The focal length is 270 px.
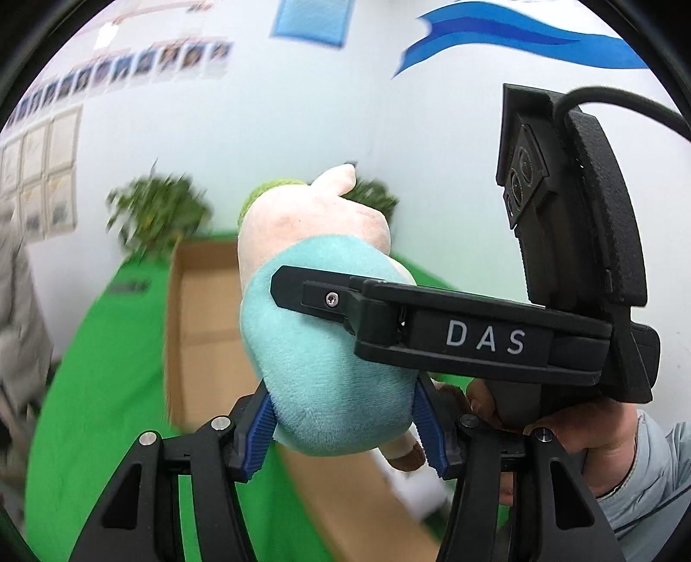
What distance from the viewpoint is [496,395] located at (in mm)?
112

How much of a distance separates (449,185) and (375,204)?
39.2 cm

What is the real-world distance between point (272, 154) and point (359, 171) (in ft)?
1.569

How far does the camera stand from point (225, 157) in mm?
1052

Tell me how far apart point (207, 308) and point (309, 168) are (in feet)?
3.343

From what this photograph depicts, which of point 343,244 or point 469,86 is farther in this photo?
point 469,86

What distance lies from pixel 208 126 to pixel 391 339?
136.7cm

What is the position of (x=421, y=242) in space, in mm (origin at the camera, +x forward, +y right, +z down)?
(1085, 326, -239)

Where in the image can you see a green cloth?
[99, 389]

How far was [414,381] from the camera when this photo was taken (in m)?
0.104

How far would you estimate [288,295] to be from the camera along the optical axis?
0.105 m

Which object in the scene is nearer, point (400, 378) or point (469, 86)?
point (400, 378)

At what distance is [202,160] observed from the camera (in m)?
1.012

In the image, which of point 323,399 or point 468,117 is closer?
point 323,399

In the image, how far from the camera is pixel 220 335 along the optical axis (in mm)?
450

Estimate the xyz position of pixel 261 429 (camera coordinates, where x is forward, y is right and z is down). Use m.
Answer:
(0.090, -0.032, 0.051)

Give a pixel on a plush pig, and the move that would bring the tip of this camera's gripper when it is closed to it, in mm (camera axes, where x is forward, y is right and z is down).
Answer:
(328, 346), offset (-30, -6, -16)

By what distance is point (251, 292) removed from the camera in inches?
4.62

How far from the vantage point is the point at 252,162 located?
111.4cm
